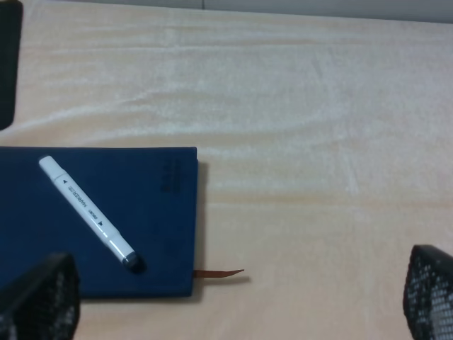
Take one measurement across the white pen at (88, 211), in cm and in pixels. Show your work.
Actual size ≈ 1.6 cm
Edges: (82, 217), (96, 205)
Size in pixels = √((96 − 82)² + (217 − 205)²) = 18 px
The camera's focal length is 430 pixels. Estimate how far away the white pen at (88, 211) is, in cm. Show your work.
Distance from the camera = focal length × actual size ÷ size in pixels = 430 × 1.6 ÷ 18 = 38.2 cm
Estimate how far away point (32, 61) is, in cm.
55.8
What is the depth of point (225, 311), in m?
0.361
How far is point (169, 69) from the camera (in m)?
0.554
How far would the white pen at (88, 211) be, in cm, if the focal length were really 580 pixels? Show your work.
Distance from the camera = focal length × actual size ÷ size in pixels = 580 × 1.6 ÷ 18 = 51.6 cm
